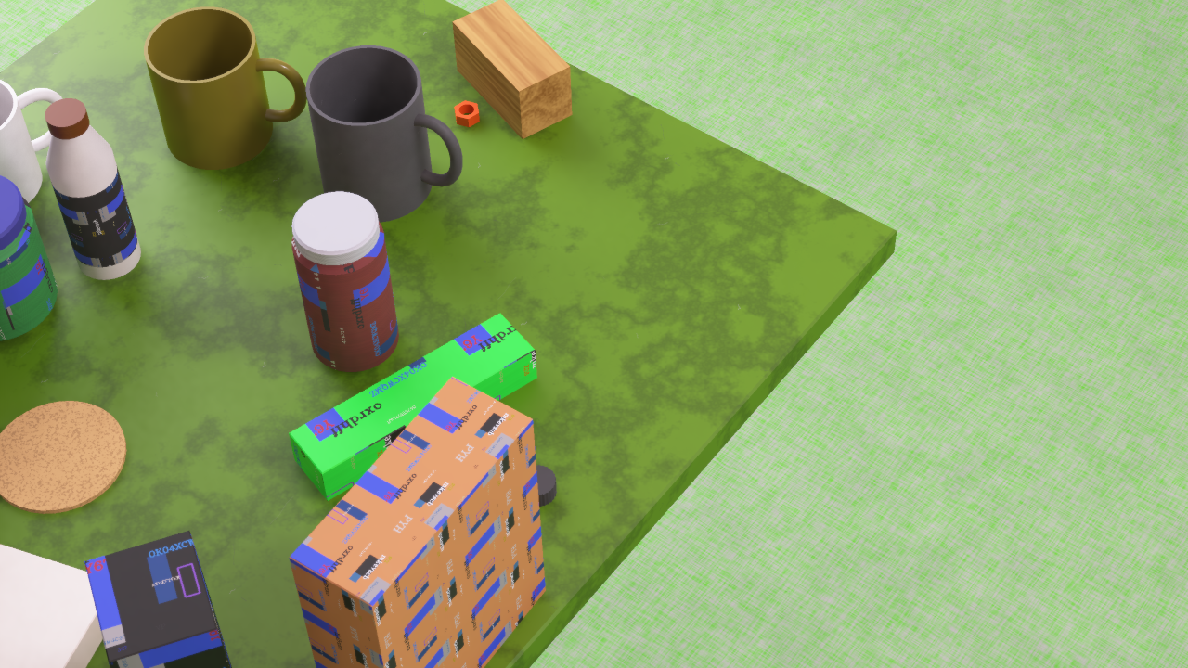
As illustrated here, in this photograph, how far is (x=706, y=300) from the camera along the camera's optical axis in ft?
5.286

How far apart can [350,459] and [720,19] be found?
5.045ft

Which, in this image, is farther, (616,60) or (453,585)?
(616,60)

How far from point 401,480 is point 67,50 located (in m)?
0.721

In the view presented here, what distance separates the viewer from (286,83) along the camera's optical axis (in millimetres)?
1774

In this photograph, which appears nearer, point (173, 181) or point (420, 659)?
point (420, 659)

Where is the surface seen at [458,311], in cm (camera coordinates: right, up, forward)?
(-10.4, 1.8, 161.0)

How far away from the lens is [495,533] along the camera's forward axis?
4.336 ft

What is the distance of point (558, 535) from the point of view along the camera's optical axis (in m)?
1.476

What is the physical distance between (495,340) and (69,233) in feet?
1.144

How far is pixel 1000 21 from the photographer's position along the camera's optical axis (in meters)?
2.870

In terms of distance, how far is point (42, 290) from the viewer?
1.590 meters

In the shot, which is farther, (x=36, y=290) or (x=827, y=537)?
(x=827, y=537)

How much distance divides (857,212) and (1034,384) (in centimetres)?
87.8

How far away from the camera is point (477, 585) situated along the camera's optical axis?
1.335 metres

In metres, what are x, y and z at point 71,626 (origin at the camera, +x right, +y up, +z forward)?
(-0.352, -0.197, 1.404)

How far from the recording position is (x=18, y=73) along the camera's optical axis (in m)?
1.789
